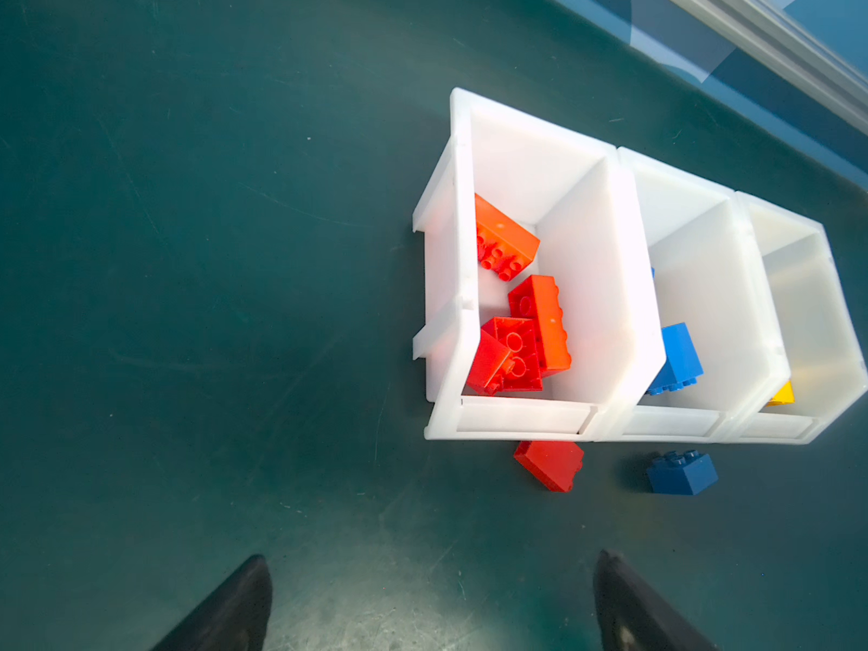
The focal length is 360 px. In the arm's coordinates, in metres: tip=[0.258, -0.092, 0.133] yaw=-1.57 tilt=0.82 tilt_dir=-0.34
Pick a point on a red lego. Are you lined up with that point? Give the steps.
Red lego: pixel (551, 459)
Where the gripper would land if lowered vertically: (351, 510)
Gap right in the image ≈ 0.127 m
Gap up in the image ≈ 0.026 m
Image right, in the arm's axes = (cos(yaw), sin(yaw)) = (cos(-1.57), sin(-1.57)) = (0.001, -1.000)
Image up, in the arm's axes = (-sin(yaw), cos(yaw)) = (1.000, 0.001)
Move = gap right × image right + gap up × image up = 0.127 × (0.001, -1.000) + 0.026 × (1.000, 0.001) = (0.026, -0.127) m
New position = tip + move = (0.258, -0.092) + (0.026, -0.127) = (0.284, -0.219) m
Length of the move = √(0.026² + (-0.127)²) = 0.130 m
Lined up (within 0.02 m)? 0.130 ≥ 0.02, so no
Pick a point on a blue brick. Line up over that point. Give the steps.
Blue brick: pixel (682, 476)
Where the gripper would land if lowered vertically: (351, 510)
Gap right in the image ≈ 0.228 m
Gap up in the image ≈ 0.016 m
Image right, in the arm's axes = (cos(yaw), sin(yaw)) = (cos(-1.57), sin(-1.57)) = (0.001, -1.000)
Image up, in the arm's axes = (-sin(yaw), cos(yaw)) = (1.000, 0.001)
Move = gap right × image right + gap up × image up = 0.228 × (0.001, -1.000) + 0.016 × (1.000, 0.001) = (0.016, -0.228) m
New position = tip + move = (0.258, -0.092) + (0.016, -0.228) = (0.274, -0.320) m
Length of the move = √(0.016² + (-0.228)²) = 0.229 m
Lined up to begin with (within 0.02 m)? 0.229 ≥ 0.02, so no
